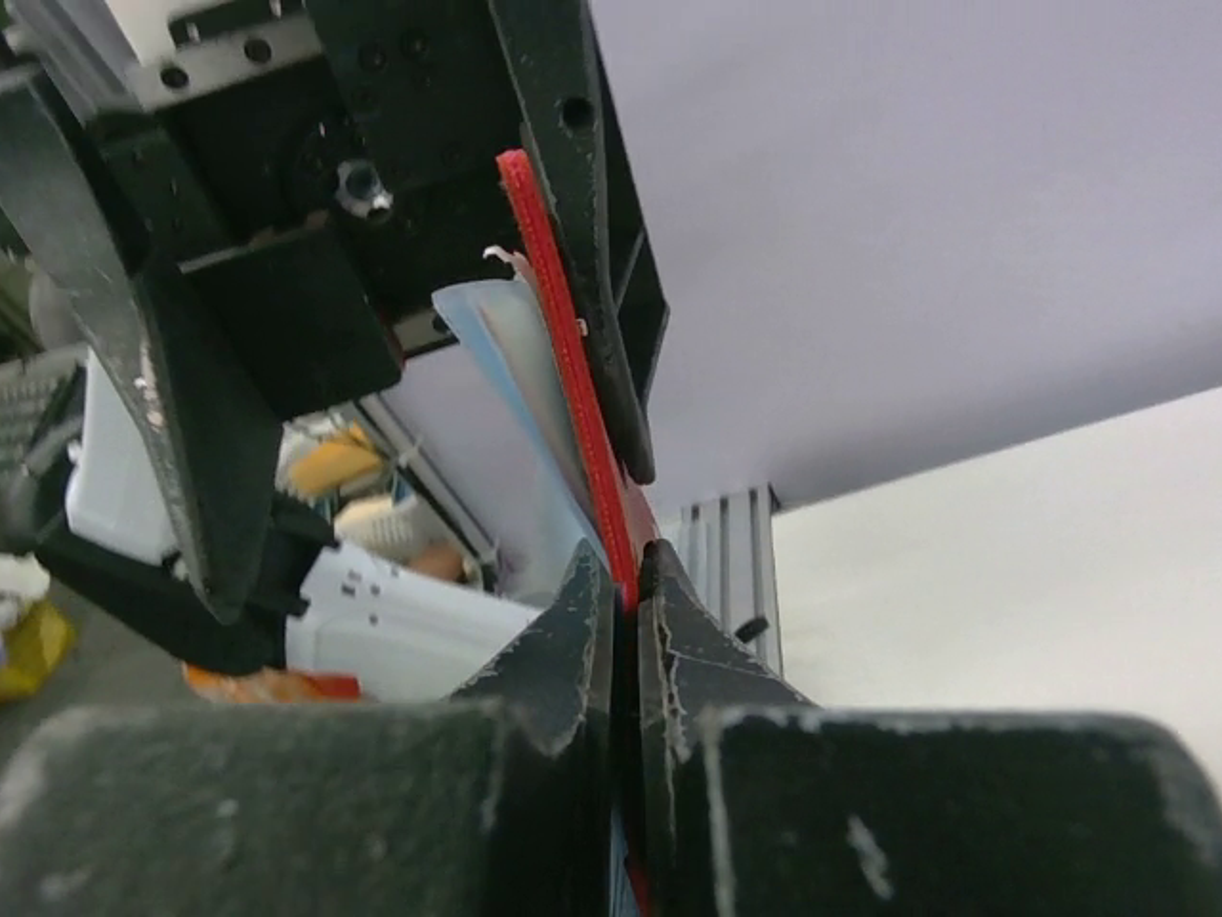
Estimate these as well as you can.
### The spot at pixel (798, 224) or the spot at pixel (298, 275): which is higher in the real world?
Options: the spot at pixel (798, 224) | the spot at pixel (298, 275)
the spot at pixel (298, 275)

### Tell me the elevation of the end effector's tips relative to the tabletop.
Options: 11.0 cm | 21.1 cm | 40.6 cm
40.6 cm

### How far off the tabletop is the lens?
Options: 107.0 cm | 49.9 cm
49.9 cm

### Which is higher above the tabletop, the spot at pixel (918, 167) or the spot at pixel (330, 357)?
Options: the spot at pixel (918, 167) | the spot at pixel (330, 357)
the spot at pixel (330, 357)

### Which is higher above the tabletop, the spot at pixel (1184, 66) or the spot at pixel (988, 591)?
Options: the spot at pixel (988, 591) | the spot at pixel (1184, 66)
the spot at pixel (1184, 66)

